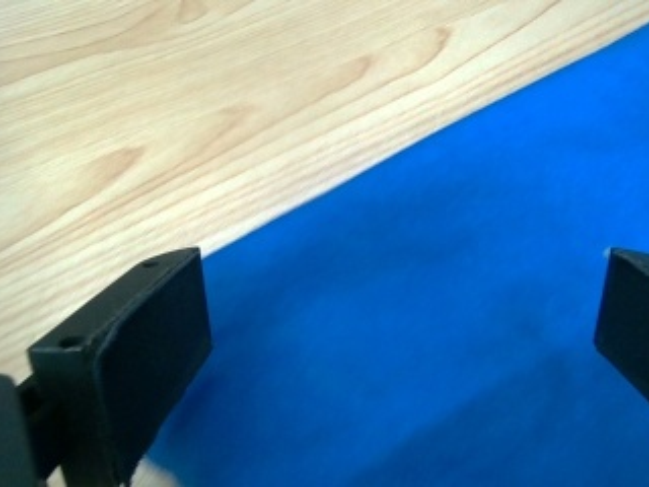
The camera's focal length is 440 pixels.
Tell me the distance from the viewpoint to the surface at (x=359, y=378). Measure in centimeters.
9.1 centimeters or so.
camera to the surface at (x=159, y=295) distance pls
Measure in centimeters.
Roughly 7.6 centimeters from the viewpoint.
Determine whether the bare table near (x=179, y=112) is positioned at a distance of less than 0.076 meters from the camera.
no
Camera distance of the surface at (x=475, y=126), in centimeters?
The surface at (x=475, y=126) sits about 13.9 centimeters away.
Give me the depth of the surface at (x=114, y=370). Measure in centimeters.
Roughly 6.5 centimeters.
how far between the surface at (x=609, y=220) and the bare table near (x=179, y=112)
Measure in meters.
0.134 meters or so.
